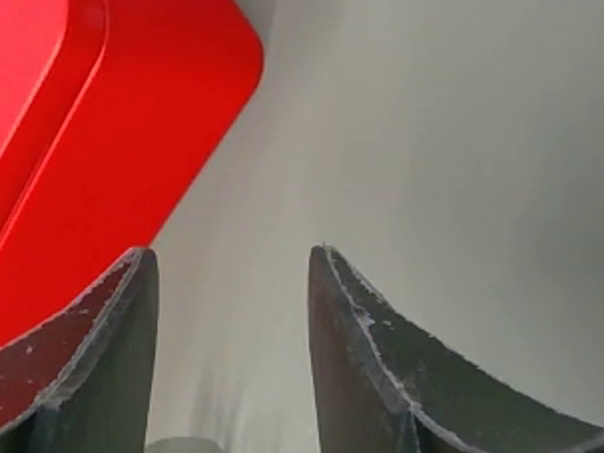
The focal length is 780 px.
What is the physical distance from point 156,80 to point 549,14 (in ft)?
0.33

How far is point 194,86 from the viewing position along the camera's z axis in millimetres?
216

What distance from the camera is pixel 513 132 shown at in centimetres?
17.1

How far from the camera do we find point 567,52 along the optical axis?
162 millimetres

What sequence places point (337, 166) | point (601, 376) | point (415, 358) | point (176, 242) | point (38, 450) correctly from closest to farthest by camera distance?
point (38, 450), point (415, 358), point (601, 376), point (337, 166), point (176, 242)

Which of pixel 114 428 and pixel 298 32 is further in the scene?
pixel 298 32

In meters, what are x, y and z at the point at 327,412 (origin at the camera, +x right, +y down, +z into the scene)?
(0.004, 0.027, 0.117)

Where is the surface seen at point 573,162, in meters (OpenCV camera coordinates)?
(0.055, -0.013, 0.162)

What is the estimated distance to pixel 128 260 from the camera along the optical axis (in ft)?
0.44

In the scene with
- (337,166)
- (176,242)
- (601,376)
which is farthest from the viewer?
(176,242)

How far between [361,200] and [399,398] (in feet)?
0.40

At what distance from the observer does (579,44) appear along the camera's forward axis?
0.16 metres

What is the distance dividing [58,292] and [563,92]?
0.17 m

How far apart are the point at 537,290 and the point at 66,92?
0.12 m

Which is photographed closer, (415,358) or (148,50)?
(415,358)

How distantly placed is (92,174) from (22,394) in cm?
14.8

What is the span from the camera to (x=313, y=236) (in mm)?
213

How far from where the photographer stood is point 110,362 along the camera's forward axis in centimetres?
9.5

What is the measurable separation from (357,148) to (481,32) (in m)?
0.04

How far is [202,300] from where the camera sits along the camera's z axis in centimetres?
24.7

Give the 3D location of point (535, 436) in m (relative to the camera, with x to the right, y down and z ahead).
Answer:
(0.020, 0.018, 0.069)

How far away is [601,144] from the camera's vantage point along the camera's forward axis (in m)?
0.16

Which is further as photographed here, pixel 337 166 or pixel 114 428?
pixel 337 166
